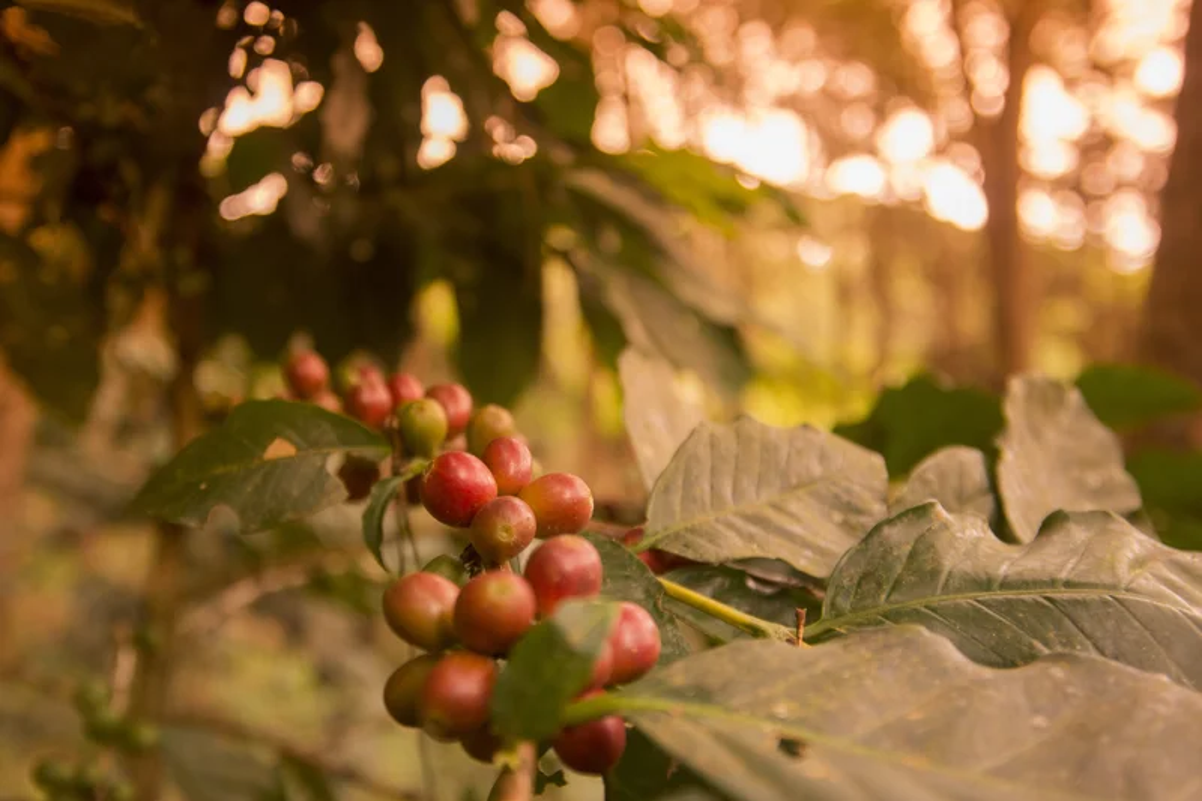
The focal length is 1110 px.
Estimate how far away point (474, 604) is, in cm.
17.7
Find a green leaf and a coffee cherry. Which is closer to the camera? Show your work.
Green leaf: at (260, 466), depth ≈ 24.4 cm
Coffee cherry: at (457, 695), depth ≈ 17.3 cm
Depths: 17.3 < 24.4
Answer: coffee cherry
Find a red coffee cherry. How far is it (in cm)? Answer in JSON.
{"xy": [495, 612], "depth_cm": 17.6}
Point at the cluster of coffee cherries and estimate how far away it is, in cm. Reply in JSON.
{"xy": [492, 636], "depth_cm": 17.8}
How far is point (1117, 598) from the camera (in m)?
0.208
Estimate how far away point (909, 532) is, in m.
0.221
